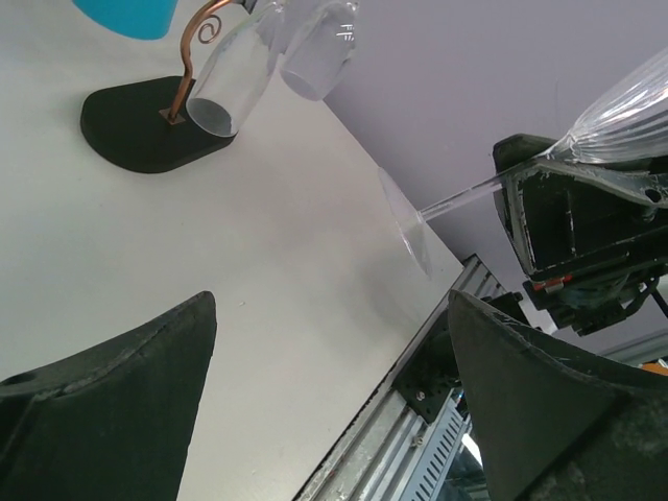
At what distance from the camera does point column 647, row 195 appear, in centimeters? 19.0 cm.
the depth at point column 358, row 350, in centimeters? 51.4 cm.
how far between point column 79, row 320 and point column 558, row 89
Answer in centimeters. 72.5 cm.
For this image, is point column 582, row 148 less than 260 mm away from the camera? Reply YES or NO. YES.
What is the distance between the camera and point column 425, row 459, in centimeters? 48.1 cm.
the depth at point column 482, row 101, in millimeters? 712 mm.
